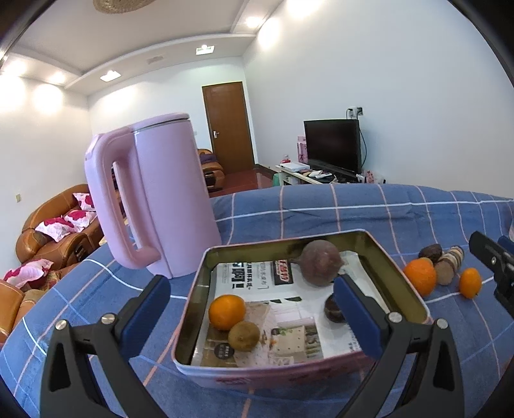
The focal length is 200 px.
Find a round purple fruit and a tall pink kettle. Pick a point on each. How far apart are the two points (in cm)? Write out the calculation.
Round purple fruit: pixel (320, 263), depth ≈ 18.7 cm
Tall pink kettle: pixel (161, 199), depth ≈ 21.7 cm
Gap across the image ≈ 19.1 cm
Depth gap = 21.7 - 18.7 = 3.0 cm
Straight-line distance = √(gap across the image² + depth gap²) = √(19.1² + 3.0²) = 19.3 cm
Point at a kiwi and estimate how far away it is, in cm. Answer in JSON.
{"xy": [243, 335], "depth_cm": 14.2}
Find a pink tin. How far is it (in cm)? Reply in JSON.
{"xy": [398, 277], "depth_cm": 14.2}
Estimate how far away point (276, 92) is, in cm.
251.8
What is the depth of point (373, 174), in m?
1.33
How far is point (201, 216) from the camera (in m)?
0.27
